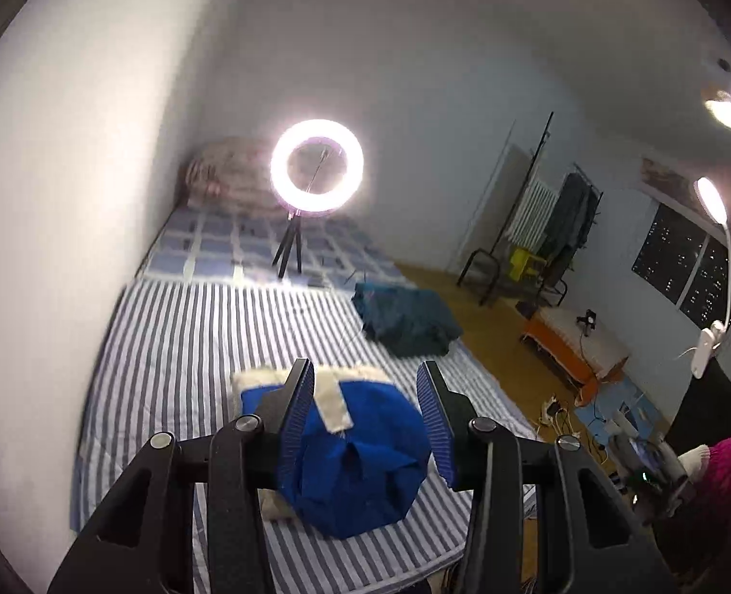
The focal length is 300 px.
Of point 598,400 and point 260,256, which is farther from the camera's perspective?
point 598,400

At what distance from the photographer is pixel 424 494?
16.78 inches

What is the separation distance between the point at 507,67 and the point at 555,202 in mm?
1185

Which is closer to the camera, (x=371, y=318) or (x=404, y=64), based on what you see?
(x=371, y=318)

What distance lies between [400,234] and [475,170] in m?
0.781

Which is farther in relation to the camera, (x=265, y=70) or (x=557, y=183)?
(x=557, y=183)

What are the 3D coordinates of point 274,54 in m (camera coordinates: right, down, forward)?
(-0.459, -1.240, 1.092)

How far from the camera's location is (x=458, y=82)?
5.048 feet

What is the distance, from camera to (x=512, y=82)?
165.1 centimetres

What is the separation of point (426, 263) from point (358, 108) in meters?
1.273

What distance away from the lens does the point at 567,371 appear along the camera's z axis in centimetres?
159.3

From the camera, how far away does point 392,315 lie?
0.801m

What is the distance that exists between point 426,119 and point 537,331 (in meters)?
1.590

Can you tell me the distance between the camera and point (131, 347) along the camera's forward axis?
1.429 feet

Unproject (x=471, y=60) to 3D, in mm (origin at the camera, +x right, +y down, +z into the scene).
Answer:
(731, -1611, 1462)

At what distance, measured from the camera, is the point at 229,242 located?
0.942m

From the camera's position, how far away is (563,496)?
49 millimetres
